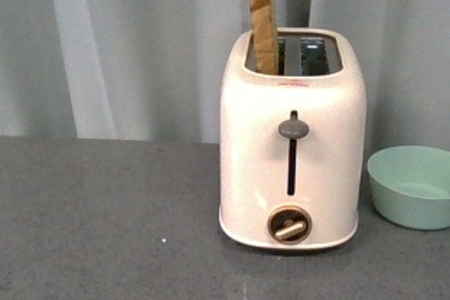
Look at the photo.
Input: Does the cream toaster have a width larger than 5 cm?
Options: No | Yes
Output: Yes
Input: Can you tell how far the cream toaster is from the camera?
Options: 21 cm | 46 cm
Output: 46 cm
